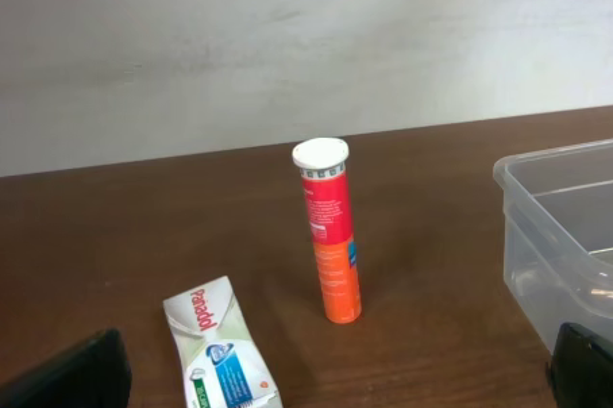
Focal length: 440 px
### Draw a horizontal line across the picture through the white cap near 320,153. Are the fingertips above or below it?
Below.

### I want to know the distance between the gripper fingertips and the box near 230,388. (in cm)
18.4 centimetres.

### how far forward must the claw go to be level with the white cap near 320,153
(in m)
0.180 metres.

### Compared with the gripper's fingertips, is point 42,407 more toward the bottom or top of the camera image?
Bottom.

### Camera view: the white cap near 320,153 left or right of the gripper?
Left.

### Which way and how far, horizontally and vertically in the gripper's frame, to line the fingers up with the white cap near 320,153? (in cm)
Left by 1.4 centimetres / down by 2.3 centimetres.

